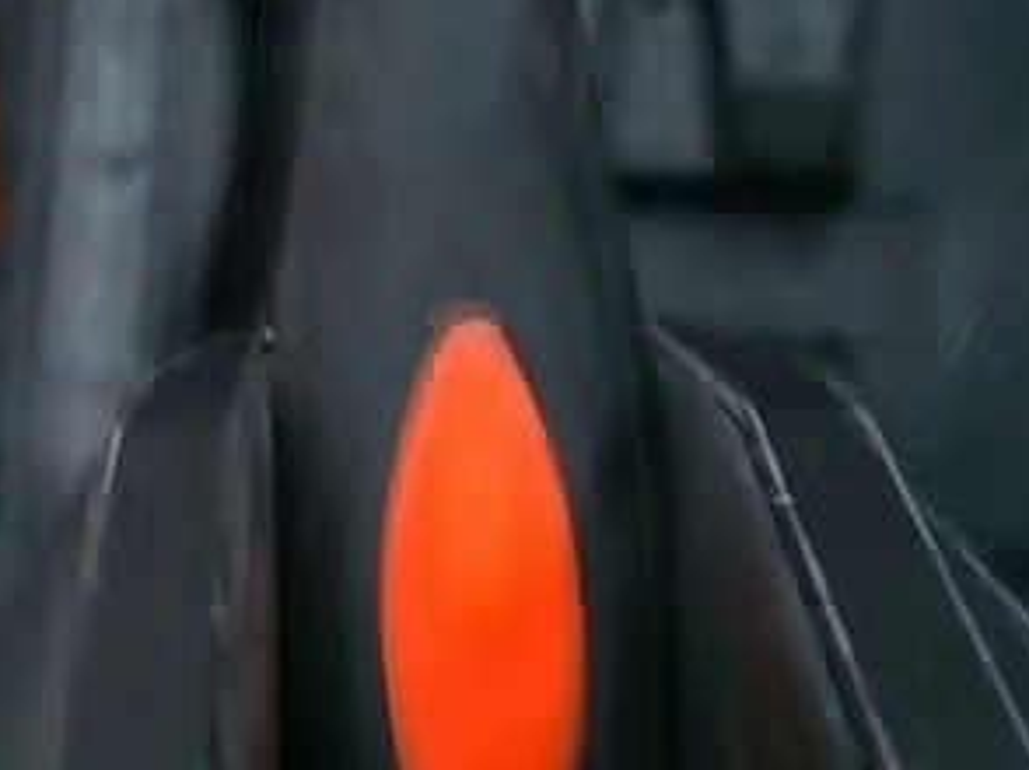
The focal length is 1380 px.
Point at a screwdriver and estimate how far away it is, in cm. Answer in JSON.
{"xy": [470, 642], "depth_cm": 7.3}
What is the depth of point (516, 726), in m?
0.07
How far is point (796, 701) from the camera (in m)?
0.06
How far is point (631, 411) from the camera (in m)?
0.08
